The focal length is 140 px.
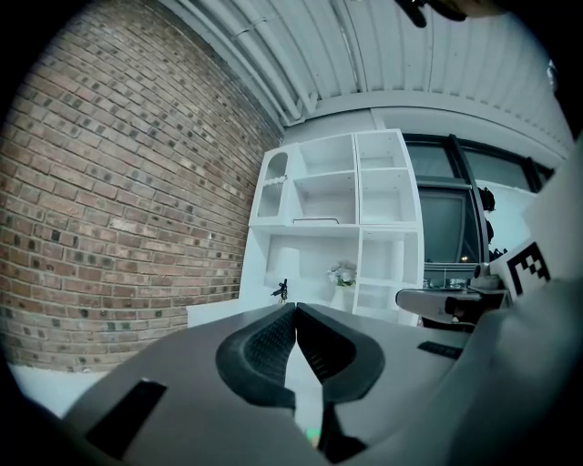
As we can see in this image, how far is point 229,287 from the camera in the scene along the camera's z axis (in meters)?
0.911

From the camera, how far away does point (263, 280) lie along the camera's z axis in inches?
41.17

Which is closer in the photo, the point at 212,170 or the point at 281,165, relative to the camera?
the point at 212,170

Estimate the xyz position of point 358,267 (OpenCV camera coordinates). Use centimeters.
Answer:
(29.3, 15.3, 58.0)

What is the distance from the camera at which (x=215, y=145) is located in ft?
2.463

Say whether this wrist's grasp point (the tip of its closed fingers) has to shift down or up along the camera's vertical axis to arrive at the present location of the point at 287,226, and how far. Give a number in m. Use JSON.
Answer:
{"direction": "up", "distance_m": 0.095}

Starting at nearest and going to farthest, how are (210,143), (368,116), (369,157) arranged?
(210,143) → (369,157) → (368,116)

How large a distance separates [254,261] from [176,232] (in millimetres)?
534

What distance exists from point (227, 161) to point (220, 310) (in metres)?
0.949

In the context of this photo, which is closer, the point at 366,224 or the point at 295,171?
the point at 366,224

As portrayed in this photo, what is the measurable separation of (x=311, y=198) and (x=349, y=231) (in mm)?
440

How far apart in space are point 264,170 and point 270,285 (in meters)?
0.901

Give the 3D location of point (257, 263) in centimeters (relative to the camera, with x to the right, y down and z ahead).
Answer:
(-26.7, 22.3, 98.3)

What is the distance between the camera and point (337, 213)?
3.072ft

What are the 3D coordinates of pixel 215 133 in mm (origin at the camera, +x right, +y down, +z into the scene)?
(-525, -674, 733)

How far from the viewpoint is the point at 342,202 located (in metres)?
0.934

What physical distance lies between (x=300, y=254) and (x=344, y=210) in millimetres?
451

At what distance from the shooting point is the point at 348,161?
0.977 meters

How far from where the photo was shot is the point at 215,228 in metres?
0.818

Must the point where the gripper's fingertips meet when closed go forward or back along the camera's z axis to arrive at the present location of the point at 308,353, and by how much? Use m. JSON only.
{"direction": "back", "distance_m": 0.027}

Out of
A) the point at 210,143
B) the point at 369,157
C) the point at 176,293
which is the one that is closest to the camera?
the point at 176,293

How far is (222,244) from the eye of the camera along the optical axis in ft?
2.853

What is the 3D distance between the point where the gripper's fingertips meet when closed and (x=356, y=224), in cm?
60.1

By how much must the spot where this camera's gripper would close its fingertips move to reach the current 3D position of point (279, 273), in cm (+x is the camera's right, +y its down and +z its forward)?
(-8.7, 16.8, 62.8)

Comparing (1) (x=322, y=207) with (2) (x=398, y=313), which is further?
(1) (x=322, y=207)

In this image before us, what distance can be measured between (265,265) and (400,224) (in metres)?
0.931

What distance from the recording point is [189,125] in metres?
0.569
